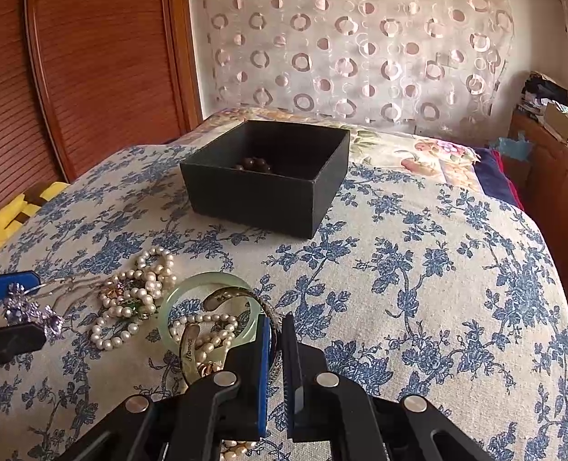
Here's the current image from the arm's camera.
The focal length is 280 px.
Find the distance between the floral bedspread at (436,266) and the camera. Measure in inches. Round it. Number only. 8
Find the distance between the point at (454,91) and the camera. Measure in inches. Round it. Number only. 60
Find the distance between the point at (430,121) and the camera. Measure in inches. Round it. Number only. 69
Find the distance between the point at (449,408) and the camera. Measure in inches. Round it. Number only. 5
Find the distance between the black box at (268,184) and the camera. Measure in inches. Round it. Number only. 8
Find the distance between the point at (287,104) and the camera. Measure in inches. Round it. Number only. 81
How far apart are the black box at (268,184) and the floral bedspread at (436,266) in real space, point to point (inches)? Round it. Number only. 6
How far off is the point at (289,182) from whoever took this picture (inches)? Round it. Number only. 8
